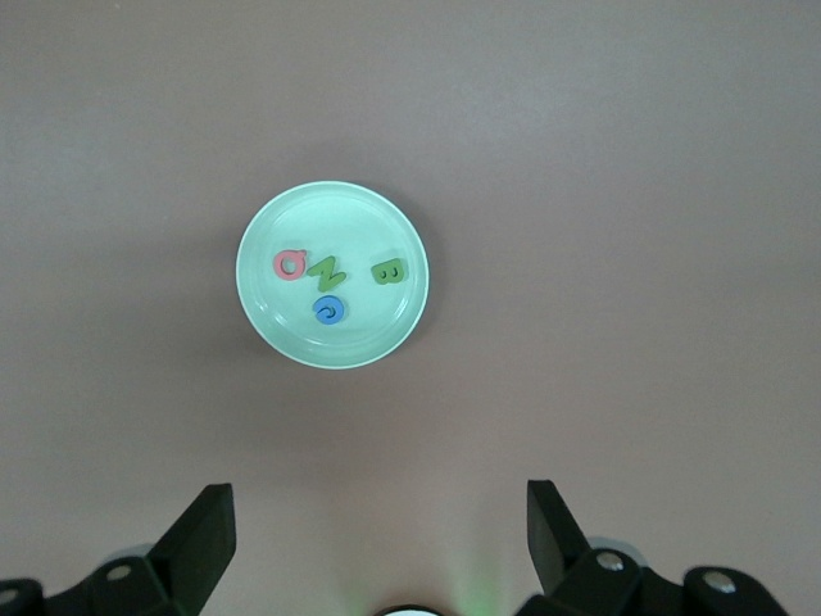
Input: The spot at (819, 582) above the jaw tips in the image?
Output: no
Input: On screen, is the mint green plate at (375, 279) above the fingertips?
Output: yes
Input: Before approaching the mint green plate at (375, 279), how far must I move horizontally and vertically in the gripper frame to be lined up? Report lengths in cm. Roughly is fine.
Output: 3 centimetres left, 5 centimetres up
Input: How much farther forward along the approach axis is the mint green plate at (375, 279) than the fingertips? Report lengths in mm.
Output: 374 millimetres
